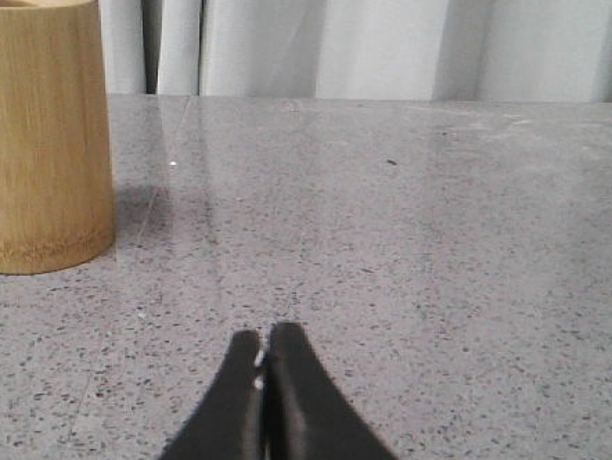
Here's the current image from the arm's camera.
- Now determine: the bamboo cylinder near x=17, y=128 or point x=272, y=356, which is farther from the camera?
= bamboo cylinder near x=17, y=128
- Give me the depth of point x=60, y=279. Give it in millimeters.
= 327
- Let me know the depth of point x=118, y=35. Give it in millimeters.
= 638
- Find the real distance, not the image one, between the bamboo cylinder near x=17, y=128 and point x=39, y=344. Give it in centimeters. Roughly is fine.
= 10
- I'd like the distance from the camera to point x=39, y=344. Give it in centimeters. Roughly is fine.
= 28
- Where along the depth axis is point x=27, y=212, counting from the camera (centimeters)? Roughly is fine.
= 32
